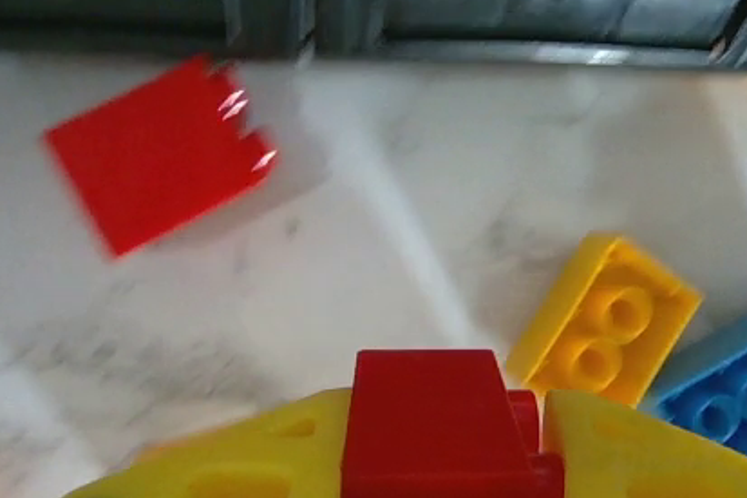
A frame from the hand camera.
Scanning the image left to right, which of the yellow lego located at 610,317 or the loose red lego located at 161,154 would the arm reach last?
=> the yellow lego
If the image were flipped horizontally, which would be further left, the loose red lego located at 161,154 or the yellow lego located at 610,317?
=> the yellow lego
Looking from the bottom of the picture upward, is the loose red lego located at 161,154 seen later than the yellow lego located at 610,317?
=> yes
